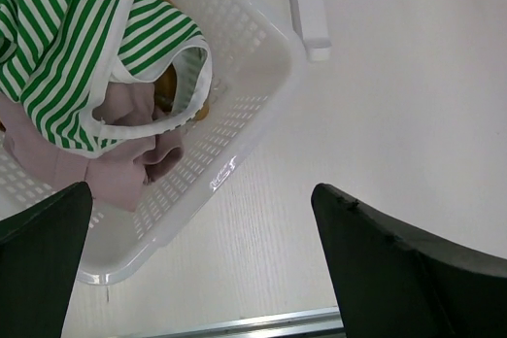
How far does the arm still need to advance before the fingertips are even with the striped cloth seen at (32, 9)?
[A] 152 millimetres
[B] 271 millimetres
Answer: A
How far does the arm still need to advance before the fingertips are even with the white basket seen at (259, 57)?
[A] 206 millimetres
[B] 439 millimetres
[C] 141 millimetres
[D] 301 millimetres
Answer: A
How much left-right adjustment before the fingers are lined up with the striped cloth?
[A] 120 millimetres left
[B] 120 millimetres right
Answer: A
Do I correct left or right to get aligned with the white basket?
[A] right
[B] left
Answer: A
